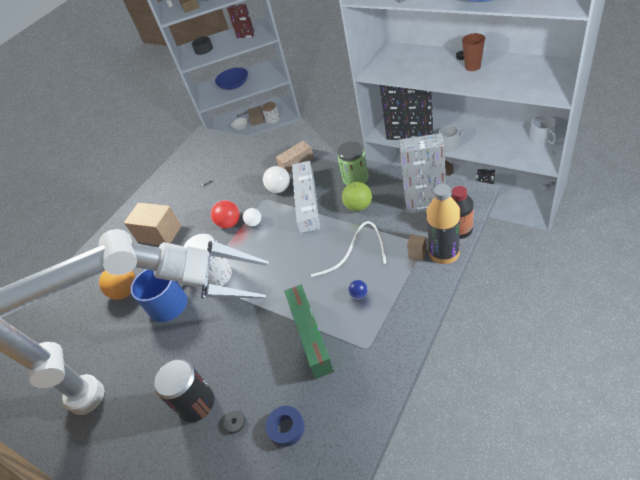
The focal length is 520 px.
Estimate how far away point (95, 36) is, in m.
4.428
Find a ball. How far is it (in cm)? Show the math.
Pixel: (276, 179)
Endpoints: (267, 170), (285, 188)
Size in the image = sqrt((285 - 267)^2 + (188 - 170)^2) = 25 px
Real size: about 6.4 cm
Distance = focal length * real size / size in the image = 520 * 6.4 / 25 = 133.1 cm
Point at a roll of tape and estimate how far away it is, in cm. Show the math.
Pixel: (289, 435)
Endpoints: (285, 406), (285, 446)
Size in the image = 446 - 406 = 40 px
Real size: about 6.7 cm
Distance = focal length * real size / size in the image = 520 * 6.7 / 40 = 87.1 cm
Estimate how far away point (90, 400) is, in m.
0.989
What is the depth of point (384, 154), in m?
2.523
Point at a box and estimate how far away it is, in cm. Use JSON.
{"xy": [305, 197], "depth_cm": 122.8}
